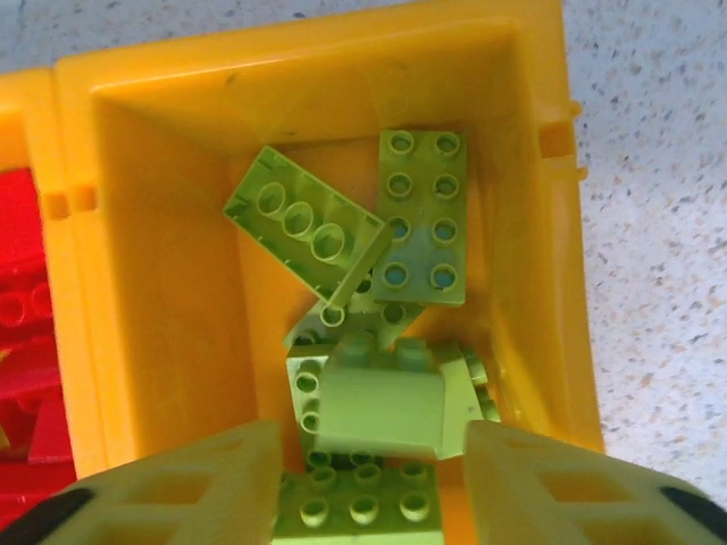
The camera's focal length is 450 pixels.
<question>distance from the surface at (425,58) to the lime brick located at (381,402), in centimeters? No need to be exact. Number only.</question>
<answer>9</answer>
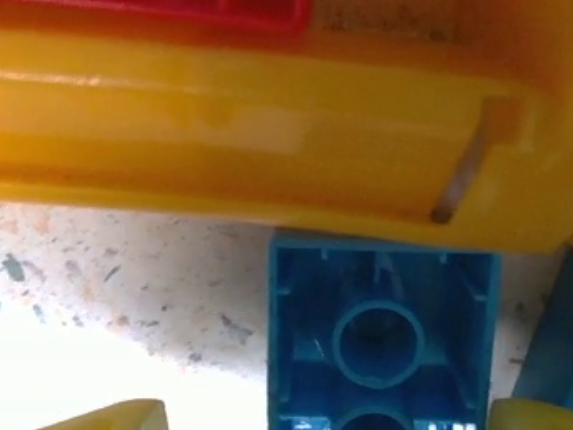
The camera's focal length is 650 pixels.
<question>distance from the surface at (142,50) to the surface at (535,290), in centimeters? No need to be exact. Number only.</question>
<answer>8</answer>
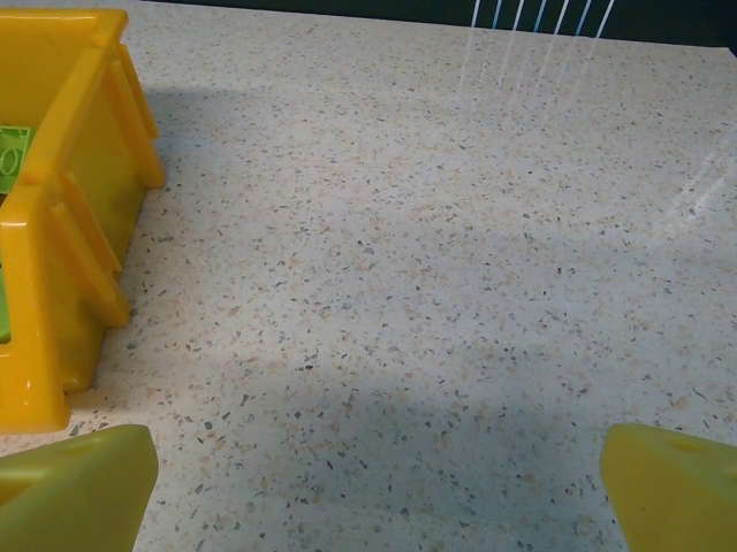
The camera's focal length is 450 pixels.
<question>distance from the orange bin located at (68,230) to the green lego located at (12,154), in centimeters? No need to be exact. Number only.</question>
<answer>11</answer>
